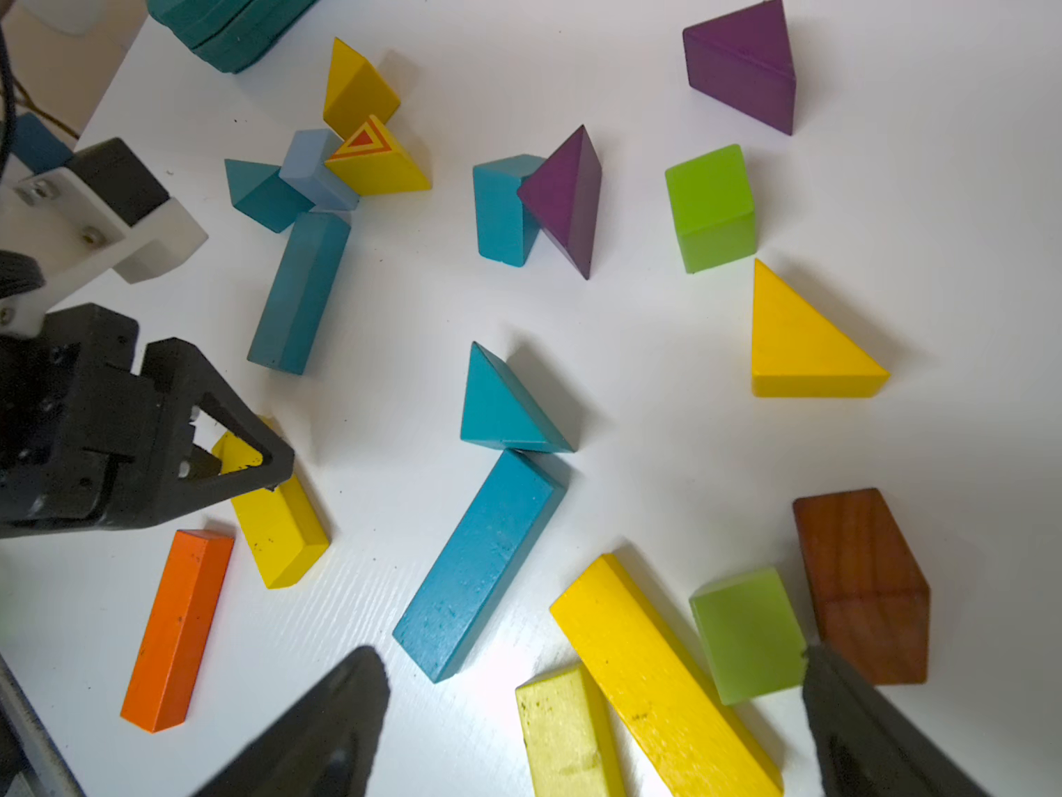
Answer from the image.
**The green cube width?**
30 mm

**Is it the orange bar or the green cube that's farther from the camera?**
the orange bar

